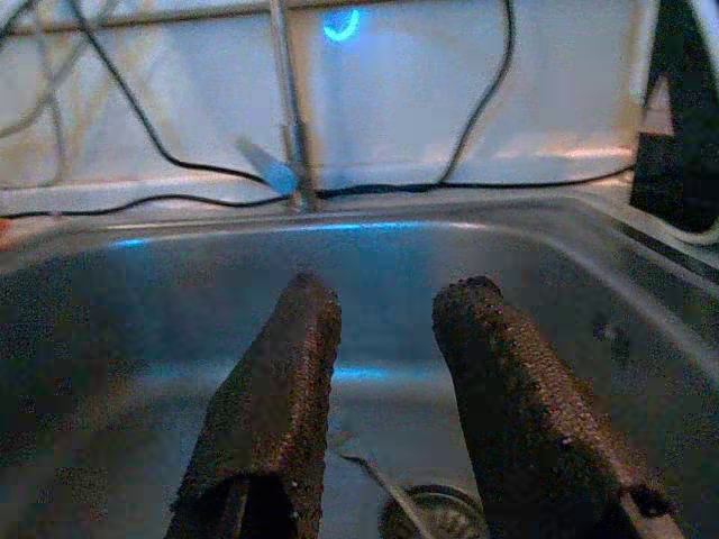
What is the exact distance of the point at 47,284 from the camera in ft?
1.30

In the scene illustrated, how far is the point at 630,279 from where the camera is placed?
0.26 meters

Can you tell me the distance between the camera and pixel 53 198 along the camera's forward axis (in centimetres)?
51.9

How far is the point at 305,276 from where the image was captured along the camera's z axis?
4.06 inches

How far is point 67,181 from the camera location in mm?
520

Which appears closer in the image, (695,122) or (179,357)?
(695,122)

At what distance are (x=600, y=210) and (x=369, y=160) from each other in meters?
0.23

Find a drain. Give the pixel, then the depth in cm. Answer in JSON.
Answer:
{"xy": [434, 515], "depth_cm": 34.5}

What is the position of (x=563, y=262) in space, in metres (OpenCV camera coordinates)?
(0.148, -0.001, 0.320)

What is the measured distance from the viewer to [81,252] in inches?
16.40

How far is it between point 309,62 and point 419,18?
115 mm

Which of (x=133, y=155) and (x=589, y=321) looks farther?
(x=133, y=155)

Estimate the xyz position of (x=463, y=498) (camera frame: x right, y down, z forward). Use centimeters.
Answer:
(8.6, 18.5, 35.6)

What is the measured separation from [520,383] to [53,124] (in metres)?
0.56

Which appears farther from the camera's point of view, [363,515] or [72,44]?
[72,44]

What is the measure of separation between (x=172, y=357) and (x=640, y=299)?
0.41 m

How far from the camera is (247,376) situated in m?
0.07

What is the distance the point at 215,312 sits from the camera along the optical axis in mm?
452
